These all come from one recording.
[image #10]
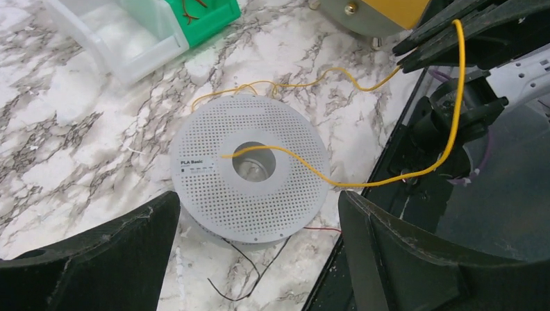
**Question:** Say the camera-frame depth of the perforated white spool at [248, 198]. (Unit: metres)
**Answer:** 0.351

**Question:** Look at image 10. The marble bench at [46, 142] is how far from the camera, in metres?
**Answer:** 0.389

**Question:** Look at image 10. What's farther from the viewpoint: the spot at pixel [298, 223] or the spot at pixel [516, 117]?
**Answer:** spot at pixel [516, 117]

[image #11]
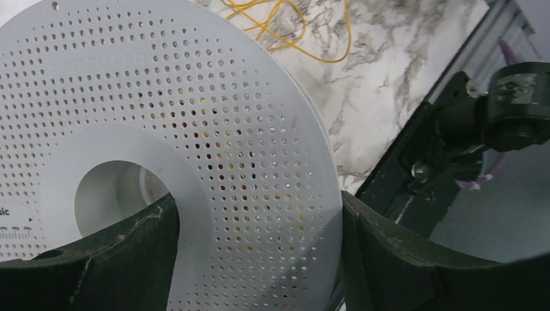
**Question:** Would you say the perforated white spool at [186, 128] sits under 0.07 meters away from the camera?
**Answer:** No

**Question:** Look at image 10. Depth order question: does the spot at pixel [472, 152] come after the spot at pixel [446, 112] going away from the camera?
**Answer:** Yes

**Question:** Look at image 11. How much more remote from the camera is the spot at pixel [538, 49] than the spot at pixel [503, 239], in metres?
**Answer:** 0.096

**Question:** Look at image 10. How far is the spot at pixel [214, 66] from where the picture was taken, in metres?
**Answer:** 0.504

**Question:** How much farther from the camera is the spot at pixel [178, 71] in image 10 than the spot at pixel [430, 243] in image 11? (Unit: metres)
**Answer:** 0.400

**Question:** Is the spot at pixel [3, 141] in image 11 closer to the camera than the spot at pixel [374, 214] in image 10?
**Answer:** No

